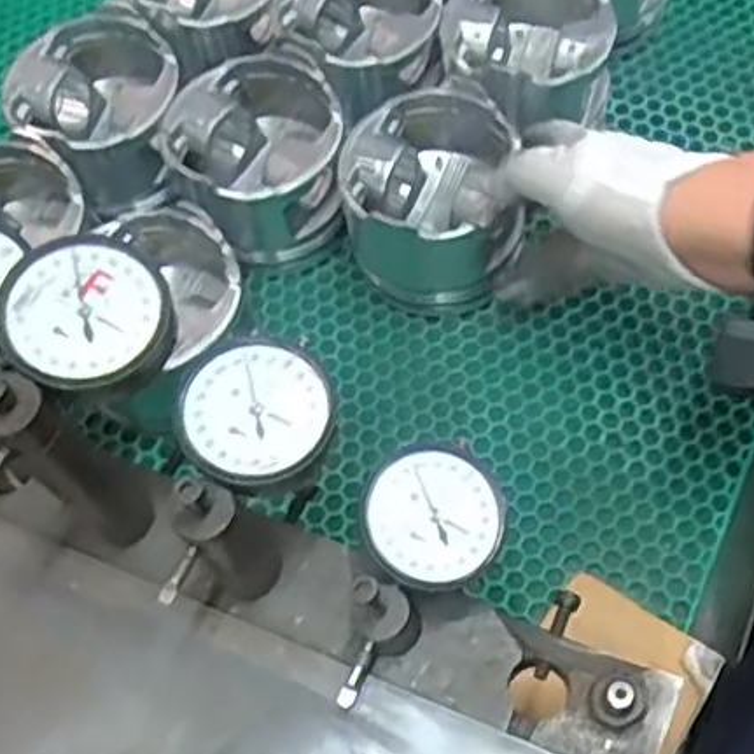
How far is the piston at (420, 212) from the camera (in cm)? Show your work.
Edge pixels: (431, 87), (431, 312)
Real size ≈ 13.3 cm
Size in the image = 312 − 87 = 225 px
Focal length ≈ 1020 px
Distance from the camera = focal length × real size / size in the image = 1020 × 13.3 / 225 = 60.3 cm
